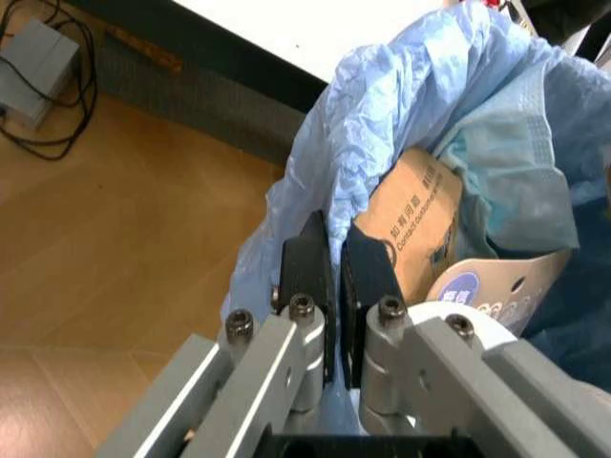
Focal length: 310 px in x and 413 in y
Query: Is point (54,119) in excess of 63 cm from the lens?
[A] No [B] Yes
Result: [B]
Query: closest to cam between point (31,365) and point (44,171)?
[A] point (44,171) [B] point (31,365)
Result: [B]
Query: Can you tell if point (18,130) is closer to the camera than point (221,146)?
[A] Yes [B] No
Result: [A]
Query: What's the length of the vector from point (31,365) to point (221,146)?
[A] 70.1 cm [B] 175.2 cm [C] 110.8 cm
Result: [A]
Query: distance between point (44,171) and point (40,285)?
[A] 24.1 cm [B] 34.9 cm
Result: [A]
